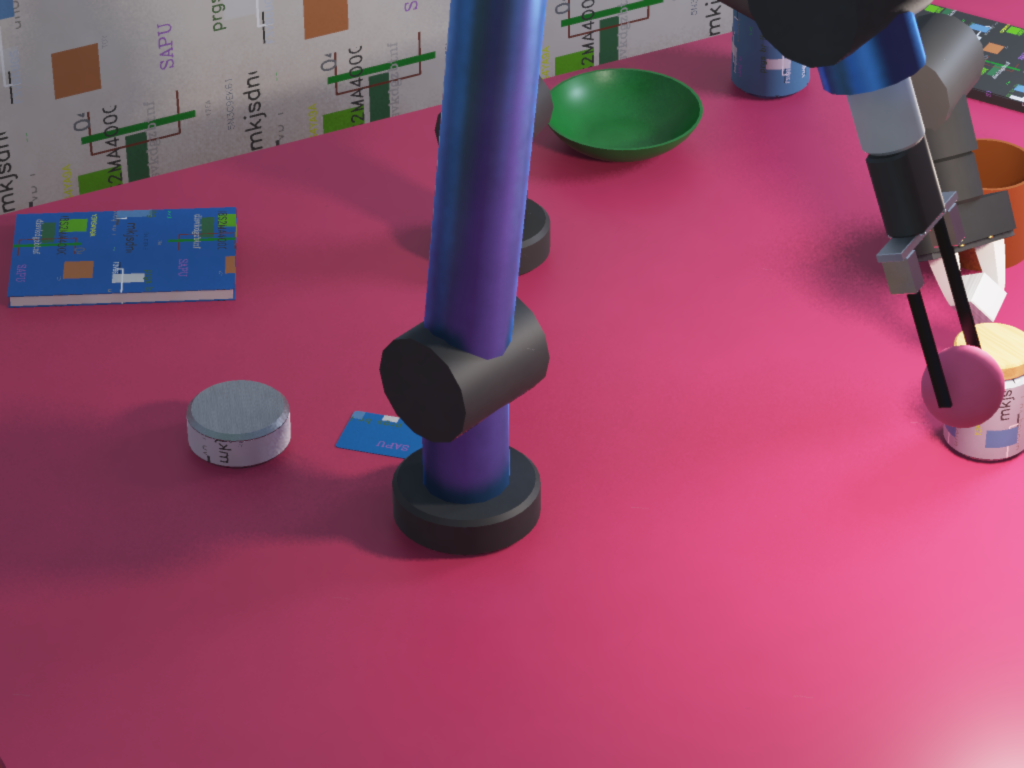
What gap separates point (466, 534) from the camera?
9.054 ft

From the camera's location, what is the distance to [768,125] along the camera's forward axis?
3320mm

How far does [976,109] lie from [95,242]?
2.806ft

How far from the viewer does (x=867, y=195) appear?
3216 millimetres

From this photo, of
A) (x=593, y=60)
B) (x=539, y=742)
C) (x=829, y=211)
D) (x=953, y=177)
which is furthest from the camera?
(x=593, y=60)

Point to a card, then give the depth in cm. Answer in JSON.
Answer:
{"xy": [379, 435], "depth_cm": 290.9}

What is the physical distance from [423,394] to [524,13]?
13.96 inches

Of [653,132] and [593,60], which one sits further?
[593,60]

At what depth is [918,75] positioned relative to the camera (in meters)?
2.862

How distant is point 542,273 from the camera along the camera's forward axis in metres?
3.111

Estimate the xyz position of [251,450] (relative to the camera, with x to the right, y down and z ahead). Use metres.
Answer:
(-0.213, 0.054, 2.860)

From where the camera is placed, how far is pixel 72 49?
3498 millimetres

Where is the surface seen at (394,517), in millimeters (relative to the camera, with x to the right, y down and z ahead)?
(-94, 107, 2808)

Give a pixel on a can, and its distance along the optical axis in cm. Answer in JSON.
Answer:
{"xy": [238, 424], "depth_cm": 286.4}

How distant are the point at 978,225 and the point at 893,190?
0.619 metres

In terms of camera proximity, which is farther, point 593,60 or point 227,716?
point 593,60

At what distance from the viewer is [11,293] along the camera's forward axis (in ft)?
10.059

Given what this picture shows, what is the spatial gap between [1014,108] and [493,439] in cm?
83.0

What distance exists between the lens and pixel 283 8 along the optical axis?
358.6 cm
